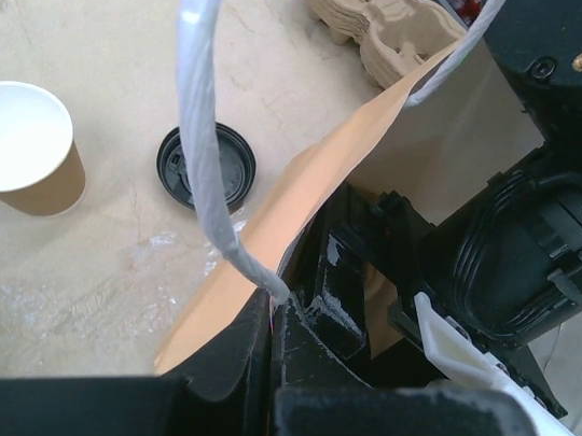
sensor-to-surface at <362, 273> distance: 17 centimetres.
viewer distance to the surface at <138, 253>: 38 centimetres.
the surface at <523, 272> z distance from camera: 14 centimetres.
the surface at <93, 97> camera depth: 42 centimetres.
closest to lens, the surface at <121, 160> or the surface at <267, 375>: The surface at <267, 375>.
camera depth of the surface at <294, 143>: 45 centimetres.
